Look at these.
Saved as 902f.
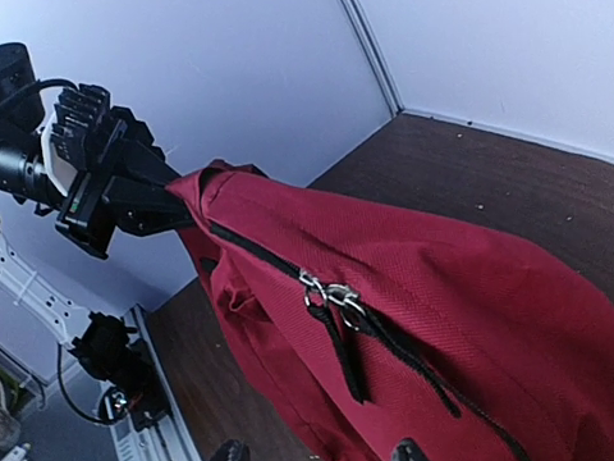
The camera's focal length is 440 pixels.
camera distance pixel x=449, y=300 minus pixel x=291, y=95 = -704 millimetres
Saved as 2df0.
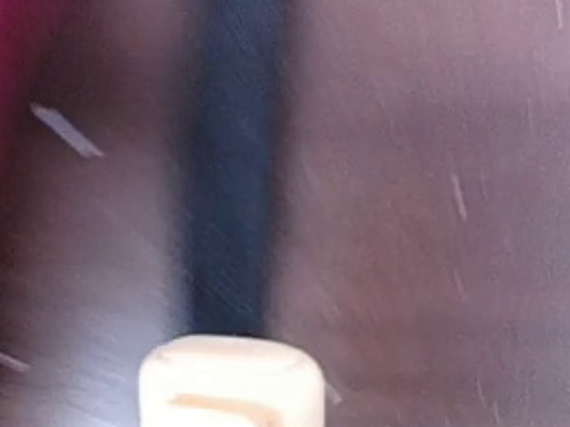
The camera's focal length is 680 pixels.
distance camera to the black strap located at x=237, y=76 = 174 millimetres
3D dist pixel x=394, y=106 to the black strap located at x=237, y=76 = 42 millimetres
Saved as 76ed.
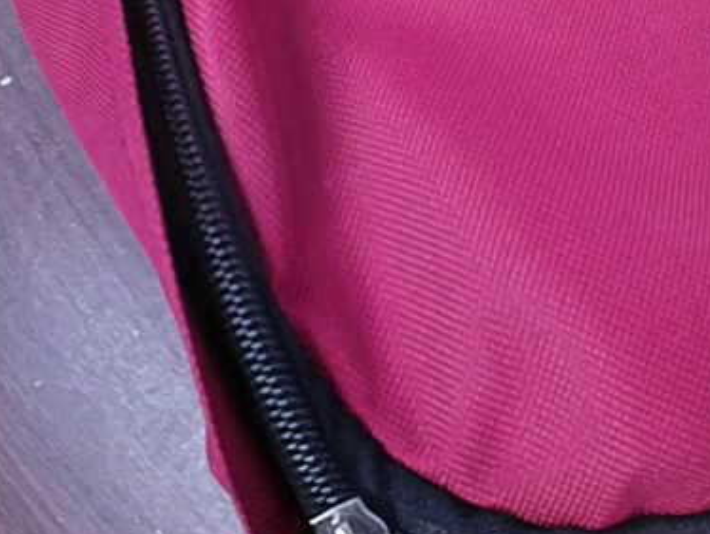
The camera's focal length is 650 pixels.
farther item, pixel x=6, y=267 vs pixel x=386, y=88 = pixel x=6, y=267
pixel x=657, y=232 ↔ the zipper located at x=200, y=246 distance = 85 millimetres
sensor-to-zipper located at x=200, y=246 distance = 111 millimetres
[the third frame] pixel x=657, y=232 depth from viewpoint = 113 millimetres
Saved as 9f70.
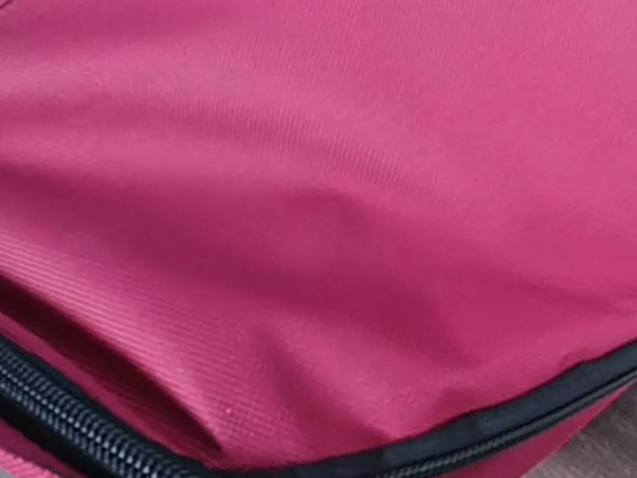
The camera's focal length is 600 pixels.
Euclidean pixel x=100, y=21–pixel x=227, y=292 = 88 millimetres
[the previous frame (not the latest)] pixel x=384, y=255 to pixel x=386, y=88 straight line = 35 millimetres
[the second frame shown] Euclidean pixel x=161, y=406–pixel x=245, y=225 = 96 millimetres
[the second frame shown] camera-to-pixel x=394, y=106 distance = 172 millimetres
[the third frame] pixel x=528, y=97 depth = 123 millimetres
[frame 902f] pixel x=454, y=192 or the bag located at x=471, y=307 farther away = pixel x=454, y=192
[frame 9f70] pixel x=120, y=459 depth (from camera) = 100 millimetres
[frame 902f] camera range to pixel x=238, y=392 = 561 millimetres
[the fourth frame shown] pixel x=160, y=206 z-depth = 134 millimetres
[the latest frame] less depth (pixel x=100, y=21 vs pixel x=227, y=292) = pixel x=227, y=292
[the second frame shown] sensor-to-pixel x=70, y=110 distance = 177 millimetres
